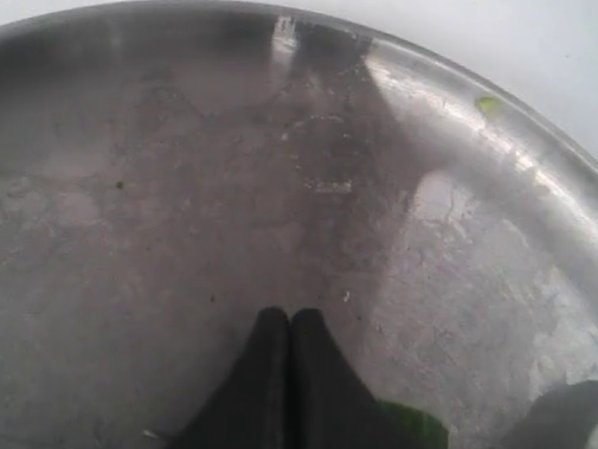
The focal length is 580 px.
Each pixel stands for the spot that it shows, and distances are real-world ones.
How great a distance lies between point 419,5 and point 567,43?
5.5 centimetres

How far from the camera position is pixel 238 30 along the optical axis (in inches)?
5.89

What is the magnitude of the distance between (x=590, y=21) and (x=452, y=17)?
0.06 m

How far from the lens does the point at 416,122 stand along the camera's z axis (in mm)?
163

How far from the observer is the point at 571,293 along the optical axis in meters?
0.16

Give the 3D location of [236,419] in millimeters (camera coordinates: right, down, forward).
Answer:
(-8, 26, 78)

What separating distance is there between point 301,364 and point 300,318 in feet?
0.06

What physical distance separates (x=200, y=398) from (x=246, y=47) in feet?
0.29

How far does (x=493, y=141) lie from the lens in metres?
0.17

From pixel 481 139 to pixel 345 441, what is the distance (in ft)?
0.37

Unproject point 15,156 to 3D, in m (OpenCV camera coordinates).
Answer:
(-0.064, -0.015, 0.131)

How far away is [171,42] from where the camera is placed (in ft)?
0.47

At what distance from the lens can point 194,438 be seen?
7.4 cm

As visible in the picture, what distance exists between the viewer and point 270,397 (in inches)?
3.32

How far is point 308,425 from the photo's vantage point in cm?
7.8

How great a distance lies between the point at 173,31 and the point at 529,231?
4.28 inches

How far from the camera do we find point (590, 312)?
15.8 centimetres

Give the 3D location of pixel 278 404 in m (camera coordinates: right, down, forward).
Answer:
(-0.003, 0.025, 0.084)
